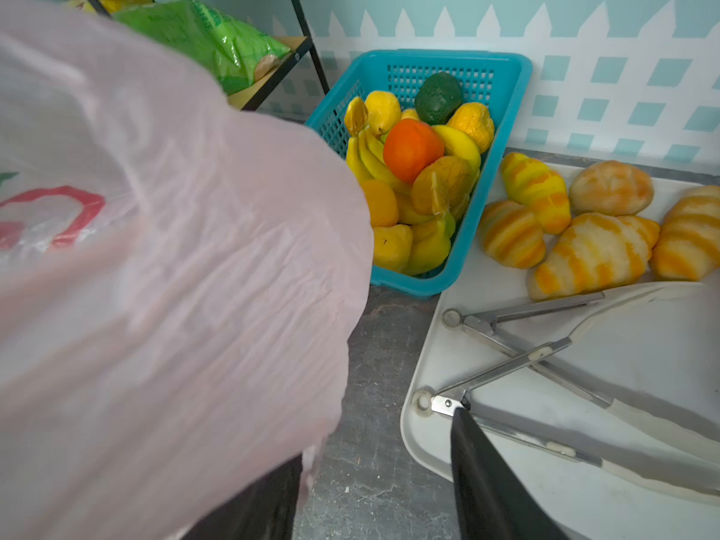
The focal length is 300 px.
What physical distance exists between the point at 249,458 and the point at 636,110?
541 mm

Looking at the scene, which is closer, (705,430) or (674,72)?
(705,430)

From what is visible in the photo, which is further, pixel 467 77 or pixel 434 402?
pixel 467 77

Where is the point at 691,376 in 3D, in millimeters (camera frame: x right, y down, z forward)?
(298, 89, 258)

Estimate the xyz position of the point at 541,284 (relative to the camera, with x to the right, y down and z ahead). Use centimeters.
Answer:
(19.4, 1.4, 31.2)

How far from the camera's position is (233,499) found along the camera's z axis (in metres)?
0.065

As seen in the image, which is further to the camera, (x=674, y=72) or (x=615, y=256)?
(x=674, y=72)

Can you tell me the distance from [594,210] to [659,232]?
0.212 feet

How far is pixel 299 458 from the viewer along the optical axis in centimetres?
9.4

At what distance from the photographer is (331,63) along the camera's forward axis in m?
0.530

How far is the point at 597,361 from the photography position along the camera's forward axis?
282 millimetres

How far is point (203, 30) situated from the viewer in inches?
12.32

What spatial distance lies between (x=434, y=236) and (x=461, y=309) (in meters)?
0.084

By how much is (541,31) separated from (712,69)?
0.610 ft

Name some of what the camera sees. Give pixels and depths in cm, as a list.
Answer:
- white tray [654,373]: 26.6 cm

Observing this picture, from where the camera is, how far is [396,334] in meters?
0.352

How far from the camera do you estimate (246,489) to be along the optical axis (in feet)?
0.220

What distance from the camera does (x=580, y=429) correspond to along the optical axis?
0.857 feet
